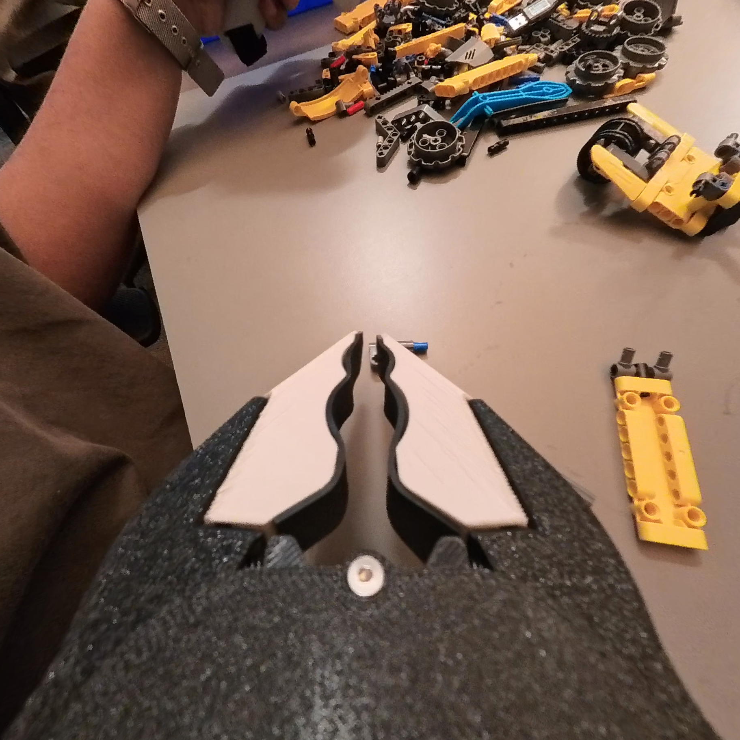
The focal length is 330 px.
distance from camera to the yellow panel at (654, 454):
14.8 cm
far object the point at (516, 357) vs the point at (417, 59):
The point at (417, 59)
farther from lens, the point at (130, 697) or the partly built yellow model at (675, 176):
The partly built yellow model at (675, 176)
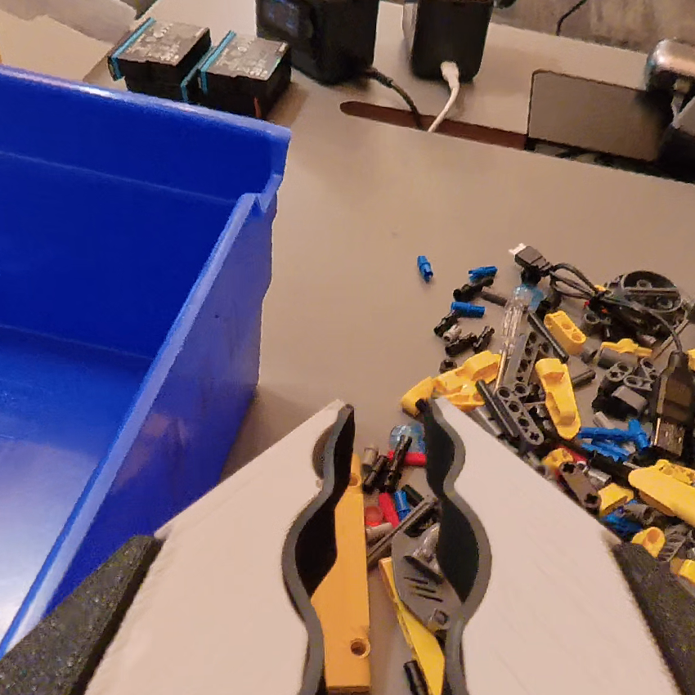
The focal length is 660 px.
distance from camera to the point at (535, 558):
8.7 cm
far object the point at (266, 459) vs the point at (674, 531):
The point at (674, 531)
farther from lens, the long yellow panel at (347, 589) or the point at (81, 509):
The long yellow panel at (347, 589)
